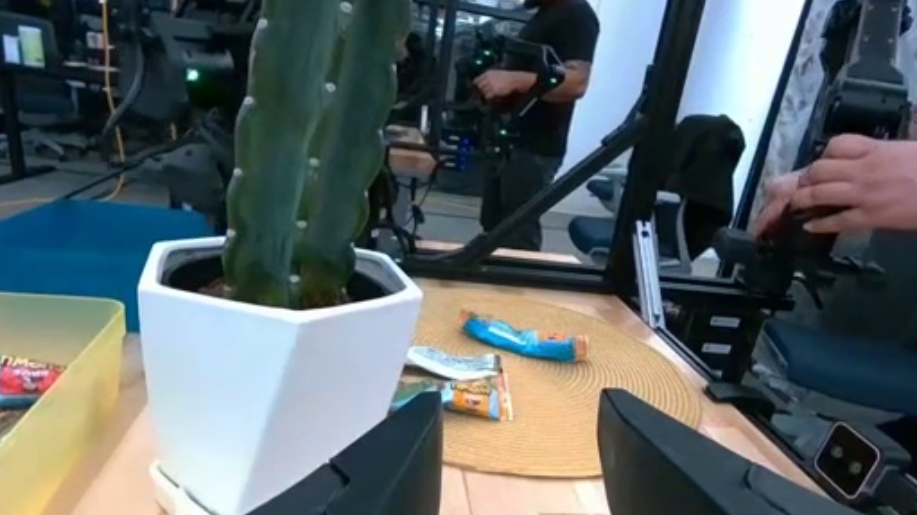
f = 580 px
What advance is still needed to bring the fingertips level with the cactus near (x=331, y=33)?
~17.4 centimeters

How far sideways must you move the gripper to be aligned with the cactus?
Left 7.1 centimeters

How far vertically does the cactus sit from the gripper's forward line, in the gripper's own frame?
Up 8.5 centimeters

